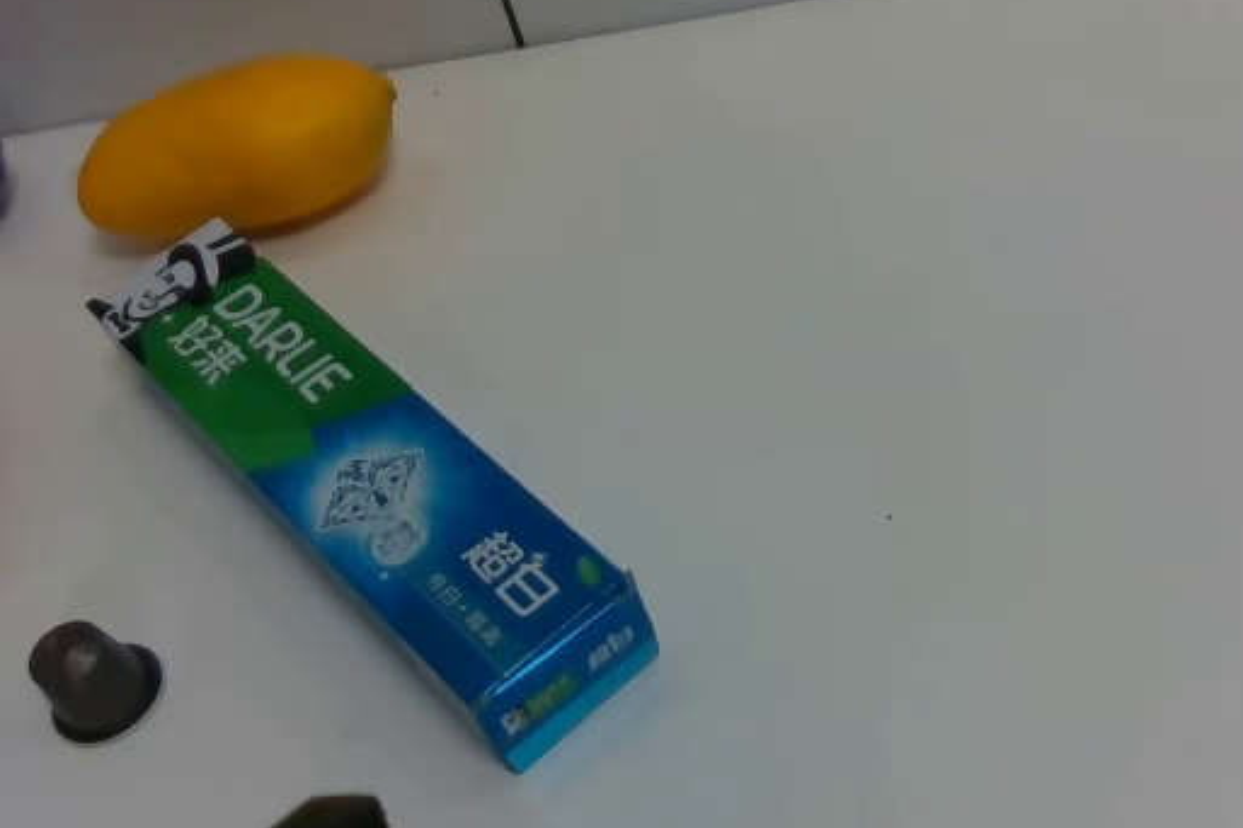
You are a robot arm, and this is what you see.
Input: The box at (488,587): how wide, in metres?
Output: 0.055 metres or so.
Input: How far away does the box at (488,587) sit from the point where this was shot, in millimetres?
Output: Approximately 417 millimetres.
